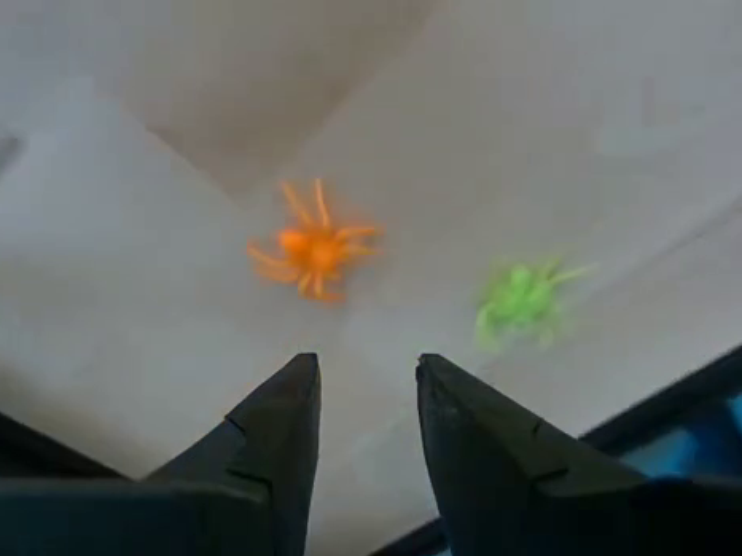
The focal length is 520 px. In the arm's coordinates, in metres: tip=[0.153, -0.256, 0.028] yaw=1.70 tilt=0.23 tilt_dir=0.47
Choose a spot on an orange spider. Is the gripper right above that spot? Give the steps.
Orange spider: at (314, 247)
Where the gripper would land: (352, 285)
Error right in the picture ≈ -0.010 m
Error up in the picture ≈ 0.012 m
Picture right, in the arm's axes = (cos(yaw), sin(yaw)) = (cos(1.70), sin(1.70)) = (-0.129, 0.992)
Picture up, in the arm's axes = (-sin(yaw), cos(yaw)) = (-0.992, -0.129)
Move = error right × picture right + error up × picture up = -0.010 × (-0.129, 0.992) + 0.012 × (-0.992, -0.129) = (-0.011, -0.011) m
Target = tip + move = (0.153, -0.256) + (-0.011, -0.011) = (0.142, -0.267) m
Length of the move = √((-0.011)² + (-0.011)²) = 0.016 m
Lined up (within 0.02 m)? 0.016 < 0.02, so yes
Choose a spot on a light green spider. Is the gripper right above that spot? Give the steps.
Light green spider: at (519, 298)
Where the gripper would land: (352, 285)
Error right in the picture ≈ 0.048 m
Error up in the picture ≈ -0.006 m
Picture right, in the arm's axes = (cos(yaw), sin(yaw)) = (cos(1.70), sin(1.70)) = (-0.129, 0.992)
Picture up, in the arm's axes = (-sin(yaw), cos(yaw)) = (-0.992, -0.129)
Move = error right × picture right + error up × picture up = 0.048 × (-0.129, 0.992) + (-0.006) × (-0.992, -0.129) = (0.000, 0.048) m
Target = tip + move = (0.153, -0.256) + (0.000, 0.048) = (0.153, -0.208) m
Length of the move = √(0.000² + 0.048²) = 0.048 m
Lined up (within 0.02 m)? 0.048 ≥ 0.02, so no
